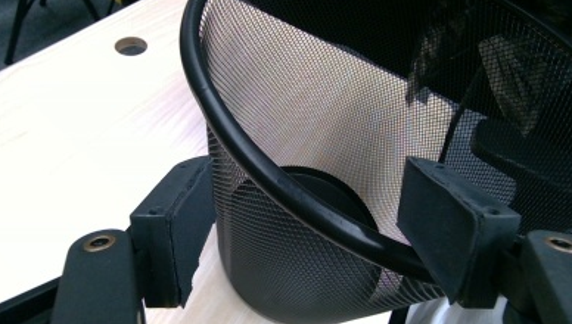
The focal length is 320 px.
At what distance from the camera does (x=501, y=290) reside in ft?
0.225

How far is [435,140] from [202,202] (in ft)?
0.773

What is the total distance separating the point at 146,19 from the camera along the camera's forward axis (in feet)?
1.882

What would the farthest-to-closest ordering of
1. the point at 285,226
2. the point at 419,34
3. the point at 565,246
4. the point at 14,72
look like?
the point at 14,72 > the point at 419,34 > the point at 285,226 > the point at 565,246

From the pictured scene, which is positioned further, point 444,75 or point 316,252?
point 444,75

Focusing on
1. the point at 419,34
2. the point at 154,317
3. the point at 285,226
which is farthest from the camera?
the point at 154,317

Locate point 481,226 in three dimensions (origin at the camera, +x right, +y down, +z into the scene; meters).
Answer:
(0.042, 0.014, 0.069)

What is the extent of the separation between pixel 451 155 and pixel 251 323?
246 mm

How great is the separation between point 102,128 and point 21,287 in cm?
20.5

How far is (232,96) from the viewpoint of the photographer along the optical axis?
0.241 m

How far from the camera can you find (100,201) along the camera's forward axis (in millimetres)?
365

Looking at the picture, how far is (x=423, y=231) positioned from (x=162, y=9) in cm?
65.5

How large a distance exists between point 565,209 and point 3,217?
1.629 ft

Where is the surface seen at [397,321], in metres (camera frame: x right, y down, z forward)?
(0.135, 0.194, 0.387)

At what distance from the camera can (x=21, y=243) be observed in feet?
1.060

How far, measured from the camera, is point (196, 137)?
0.442m

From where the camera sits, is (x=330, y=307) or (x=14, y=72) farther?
(x=14, y=72)

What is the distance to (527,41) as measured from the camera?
21.8 centimetres

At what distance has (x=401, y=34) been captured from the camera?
0.254 metres

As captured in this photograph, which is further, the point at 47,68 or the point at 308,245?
the point at 47,68

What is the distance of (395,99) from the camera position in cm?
28.0

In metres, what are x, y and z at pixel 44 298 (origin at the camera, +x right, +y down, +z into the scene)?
(-0.046, 0.026, 0.060)

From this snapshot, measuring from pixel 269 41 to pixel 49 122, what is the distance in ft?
1.138
